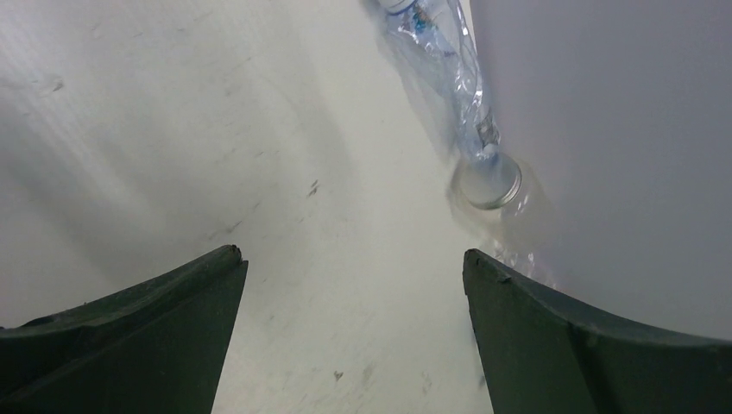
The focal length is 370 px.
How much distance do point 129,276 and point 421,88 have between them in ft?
0.791

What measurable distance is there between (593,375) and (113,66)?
189mm

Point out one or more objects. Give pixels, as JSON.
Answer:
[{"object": "crushed clear bottle", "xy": [440, 78]}]

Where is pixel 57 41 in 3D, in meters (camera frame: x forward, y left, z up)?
(0.138, 0.115, 0.064)

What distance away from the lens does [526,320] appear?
8.9cm

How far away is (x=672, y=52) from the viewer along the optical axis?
0.889 ft

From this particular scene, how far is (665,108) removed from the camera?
0.966ft

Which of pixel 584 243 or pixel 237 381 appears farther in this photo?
pixel 584 243

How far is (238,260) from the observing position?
5.58 inches

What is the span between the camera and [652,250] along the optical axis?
0.380 metres

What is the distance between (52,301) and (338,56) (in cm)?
19.5

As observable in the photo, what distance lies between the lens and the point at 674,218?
346 millimetres

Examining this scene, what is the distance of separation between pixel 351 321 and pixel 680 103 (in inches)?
12.14

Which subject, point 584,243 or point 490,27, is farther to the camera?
point 584,243

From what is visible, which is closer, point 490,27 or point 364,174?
point 364,174

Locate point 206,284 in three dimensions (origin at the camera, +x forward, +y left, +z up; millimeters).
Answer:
(114, 48, -22)

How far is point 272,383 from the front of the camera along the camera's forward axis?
9.74 inches

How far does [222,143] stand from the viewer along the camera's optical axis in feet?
0.630
